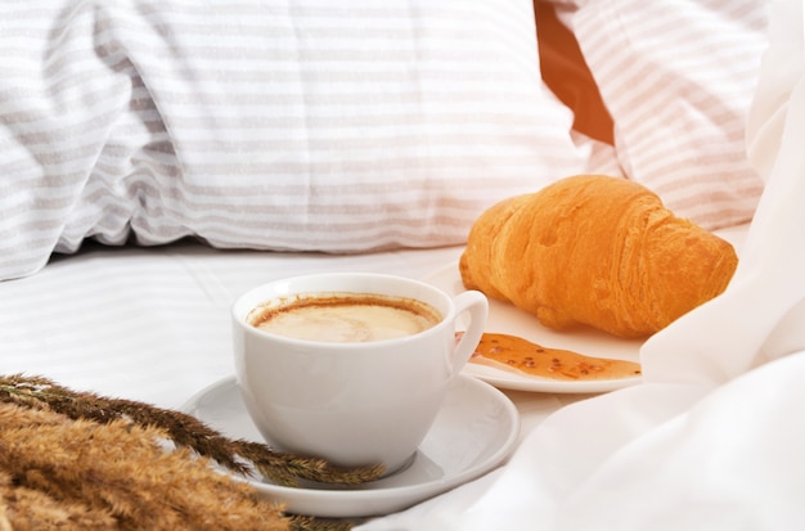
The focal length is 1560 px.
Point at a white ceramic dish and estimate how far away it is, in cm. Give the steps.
Position in the image: (430, 471)
Edges: (185, 412), (512, 448)
Size in pixels = √((512 - 185)² + (448 - 412)²) = 329 px
True size ≈ 14.6 cm
Distance = focal length · true size / size in pixels = 1560 · 14.6 / 329 = 69.2 cm
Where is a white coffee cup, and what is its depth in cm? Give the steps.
Position in the image: (350, 373)
Edges: (239, 386), (473, 350)
Size in pixels = √((473 - 239)² + (386 - 350)²) = 237 px
True size ≈ 10.0 cm
Distance = focal length · true size / size in pixels = 1560 · 10.0 / 237 = 65.8 cm
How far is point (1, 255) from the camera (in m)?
0.926
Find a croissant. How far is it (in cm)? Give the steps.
Position in the image: (596, 257)
Edges: (467, 244), (734, 268)
Size in pixels = √((734 - 467)² + (268 - 244)²) = 268 px
True size ≈ 14.5 cm
Distance = focal length · true size / size in pixels = 1560 · 14.5 / 268 = 84.4 cm
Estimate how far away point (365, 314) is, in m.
0.705
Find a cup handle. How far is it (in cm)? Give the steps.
Position in the image: (472, 328)
Edges: (454, 377), (476, 291)
Size in pixels = √((476 - 454)² + (377 - 291)²) = 89 px
True size ≈ 4.0 cm
Distance = focal length · true size / size in pixels = 1560 · 4.0 / 89 = 70.1 cm
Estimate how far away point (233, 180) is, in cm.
96.6
